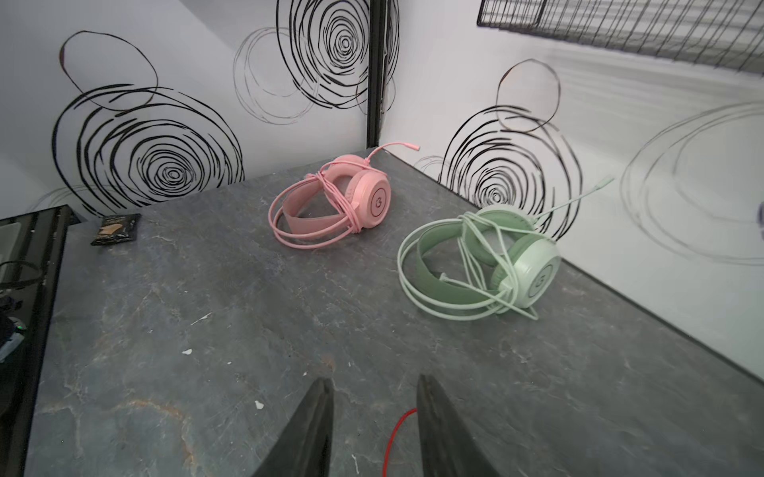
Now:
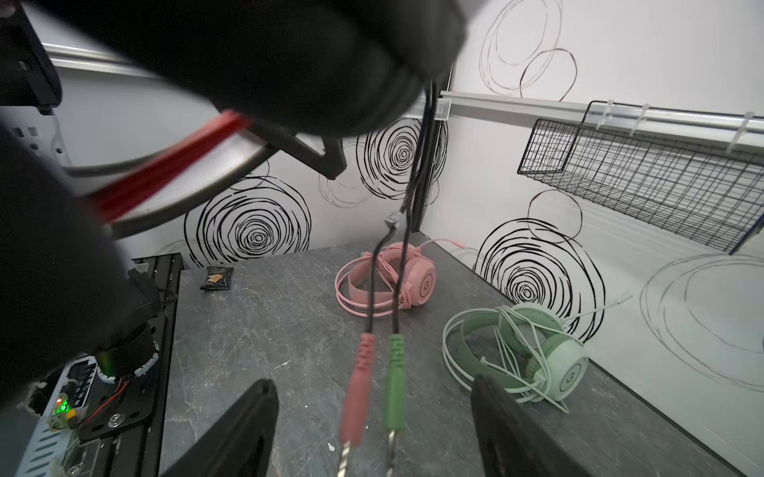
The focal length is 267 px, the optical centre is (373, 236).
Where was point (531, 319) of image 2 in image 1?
[498, 223]
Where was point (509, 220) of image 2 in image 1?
[476, 112]
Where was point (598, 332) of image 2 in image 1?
[572, 226]
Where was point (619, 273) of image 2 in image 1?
[599, 155]
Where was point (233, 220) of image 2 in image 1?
[130, 154]
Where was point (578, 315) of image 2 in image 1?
[551, 210]
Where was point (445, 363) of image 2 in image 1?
[402, 287]
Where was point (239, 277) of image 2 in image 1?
[148, 224]
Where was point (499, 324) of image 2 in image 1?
[463, 235]
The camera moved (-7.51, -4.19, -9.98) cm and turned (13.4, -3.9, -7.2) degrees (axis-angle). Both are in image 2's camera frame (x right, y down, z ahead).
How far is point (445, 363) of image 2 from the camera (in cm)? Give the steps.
In image 1: (402, 287)
Lens distortion: small
With the camera's turn undone = (402, 287) rotated by (-13.4, 3.9, 7.2) degrees = (412, 362)
Disparity in x = 412 - 445 = -33 px
Pixels from centre = 412 - 373 = 39 px
Depth = (focal length × move right - pixels from centre × move ahead) / disparity = (267 × (-7.51) - 39 × (-9.98)) / (-33) = (-2005.17 - (-389.22)) / (-33) = -1615.95 / (-33) = 49.0 cm
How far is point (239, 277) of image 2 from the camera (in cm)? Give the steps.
In image 1: (148, 224)
Lens distortion: small
With the camera's turn undone = (148, 224) rotated by (-13.4, 3.9, 7.2) degrees = (176, 260)
Disparity in x = 176 - 239 = -63 px
Pixels from centre = 176 - 373 = -197 px
Depth = (focal length × move right - pixels from centre × move ahead) / disparity = (267 × (-7.51) - (-197) × (-9.98)) / (-63) = (-2005.17 - 1966.06) / (-63) = -3971.23 / (-63) = 63.0 cm
